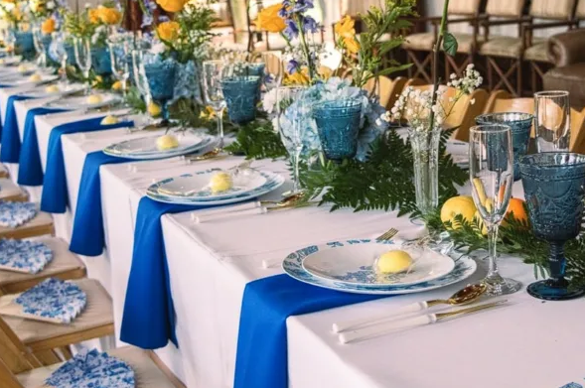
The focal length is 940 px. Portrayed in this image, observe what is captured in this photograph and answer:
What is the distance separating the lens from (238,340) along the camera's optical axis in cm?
139

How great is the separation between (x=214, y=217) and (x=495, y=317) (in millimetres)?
767

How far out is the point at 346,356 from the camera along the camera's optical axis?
111cm

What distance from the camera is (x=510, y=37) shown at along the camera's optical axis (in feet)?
24.5

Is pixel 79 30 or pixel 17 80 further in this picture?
pixel 17 80

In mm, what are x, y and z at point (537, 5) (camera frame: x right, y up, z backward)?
(1969, 1517, -7505)

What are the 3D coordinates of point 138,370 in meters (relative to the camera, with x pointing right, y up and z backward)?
(-0.31, -0.36, -1.93)

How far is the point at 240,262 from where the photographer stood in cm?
153

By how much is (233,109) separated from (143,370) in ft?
2.70

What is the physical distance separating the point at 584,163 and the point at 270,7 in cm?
133

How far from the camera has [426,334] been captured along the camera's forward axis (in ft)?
3.79

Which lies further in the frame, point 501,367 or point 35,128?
point 35,128

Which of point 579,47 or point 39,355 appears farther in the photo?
point 579,47

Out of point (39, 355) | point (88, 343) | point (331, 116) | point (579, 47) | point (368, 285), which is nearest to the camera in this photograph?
point (368, 285)

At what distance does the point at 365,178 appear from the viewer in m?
1.86

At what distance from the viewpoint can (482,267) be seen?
4.55ft

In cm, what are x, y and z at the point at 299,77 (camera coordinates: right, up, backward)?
(2, 26, -216)

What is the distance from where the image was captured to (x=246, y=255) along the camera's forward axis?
1569 millimetres

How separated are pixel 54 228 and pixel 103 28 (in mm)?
1381

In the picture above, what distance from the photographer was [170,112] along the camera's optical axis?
2.93 m

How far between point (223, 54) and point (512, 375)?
1.82m

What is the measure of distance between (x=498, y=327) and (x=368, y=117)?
2.62 ft

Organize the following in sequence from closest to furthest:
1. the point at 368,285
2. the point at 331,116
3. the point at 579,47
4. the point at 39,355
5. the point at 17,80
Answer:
the point at 368,285 → the point at 331,116 → the point at 39,355 → the point at 17,80 → the point at 579,47
